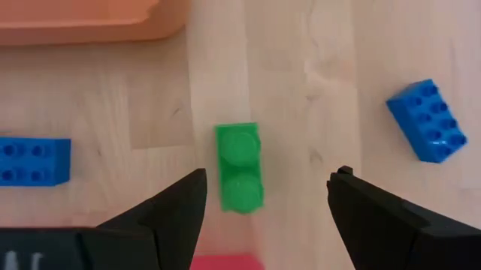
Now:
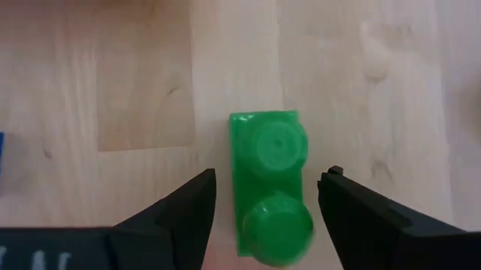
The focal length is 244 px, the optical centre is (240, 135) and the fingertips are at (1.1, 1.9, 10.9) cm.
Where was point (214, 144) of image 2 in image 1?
[206, 144]
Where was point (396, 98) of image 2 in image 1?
[327, 111]
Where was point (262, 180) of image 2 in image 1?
[234, 165]
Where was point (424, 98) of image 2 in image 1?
[346, 111]
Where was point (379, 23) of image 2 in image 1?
[317, 60]
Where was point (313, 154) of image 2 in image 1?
[271, 148]
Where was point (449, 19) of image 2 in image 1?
[363, 55]
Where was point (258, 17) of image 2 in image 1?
[233, 57]
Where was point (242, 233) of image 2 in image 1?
[224, 196]
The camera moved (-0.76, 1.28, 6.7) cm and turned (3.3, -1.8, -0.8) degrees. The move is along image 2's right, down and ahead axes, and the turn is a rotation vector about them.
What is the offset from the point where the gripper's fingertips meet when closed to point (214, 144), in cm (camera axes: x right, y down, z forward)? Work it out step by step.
Match in image 1: (206, 144)
Lens distortion: small, but the parallax is too slight for a reliable depth
Depth ≈ 12.3 cm
Right of the camera = (x - centre x) × depth / focal length = (214 - 240) × 12.3 / 244 = -1.3 cm
Down from the camera = (y - centre y) × depth / focal length = (144 - 135) × 12.3 / 244 = 0.5 cm
From the fingertips = (right, down, depth) - fingertips = (-1.3, 0.5, 12.3) - (1.1, 1.9, 10.9) = (-2.4, -1.4, 1.4) cm
Would the fingertips close on that exact spot? no
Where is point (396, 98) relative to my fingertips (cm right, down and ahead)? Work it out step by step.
Match in image 1: (327, 111)
Lens distortion: small
With the camera's turn undone = (327, 111) rotated by (-3.3, 1.8, 0.8) degrees = (336, 126)
Parallax in x = 336 - 396 = -60 px
Pixels from centre = 336 - 240 = 96 px
Depth = (focal length × move right - pixels from centre × move ahead) / parallax = (244 × (-0.76) - 96 × 6.7) / (-60) = (-185.44 - 643.2) / (-60) = -828.64 / (-60) = 13.8 cm
Right of the camera = (x - centre x) × depth / focal length = (396 - 240) × 13.8 / 244 = 8.8 cm
Down from the camera = (y - centre y) × depth / focal length = (98 - 135) × 13.8 / 244 = -2.1 cm
From the fingertips = (right, down, depth) - fingertips = (8.8, -2.1, 13.8) - (1.1, 1.9, 10.9) = (7.7, -4.0, 2.9) cm
Would the fingertips close on that exact spot? no
